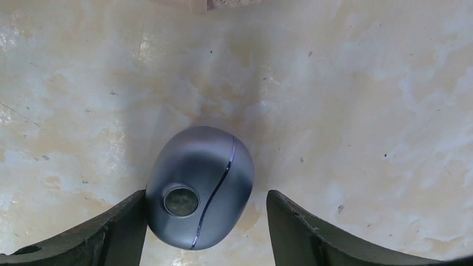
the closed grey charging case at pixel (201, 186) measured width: 4.6cm
